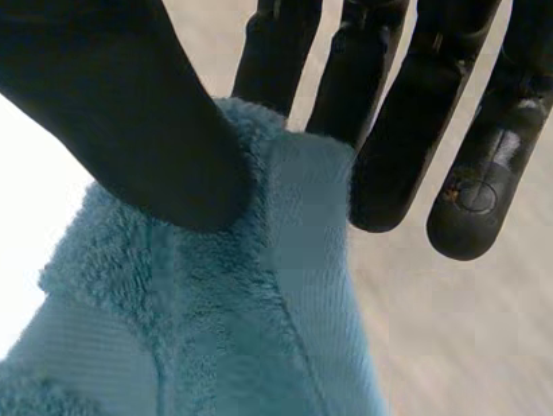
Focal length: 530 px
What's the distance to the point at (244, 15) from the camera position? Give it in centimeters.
Roughly 66.6 cm.

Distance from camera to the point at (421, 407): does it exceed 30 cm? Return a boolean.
True

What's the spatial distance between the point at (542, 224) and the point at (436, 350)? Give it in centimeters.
Looks like 16.0 cm.

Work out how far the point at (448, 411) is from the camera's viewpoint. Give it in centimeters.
Somewhere near 49.8 cm.

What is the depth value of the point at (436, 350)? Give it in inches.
The point at (436, 350) sits about 20.2 in away.

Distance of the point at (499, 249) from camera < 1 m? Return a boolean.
True

